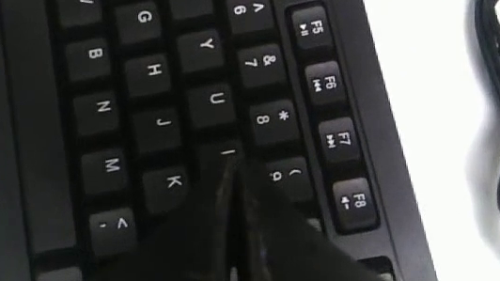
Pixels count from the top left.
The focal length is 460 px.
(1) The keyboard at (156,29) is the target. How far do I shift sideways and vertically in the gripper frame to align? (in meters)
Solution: The gripper should go 0.026m to the left and 0.037m up.
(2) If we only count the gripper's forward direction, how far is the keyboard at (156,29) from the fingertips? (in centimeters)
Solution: It's 5.4cm.
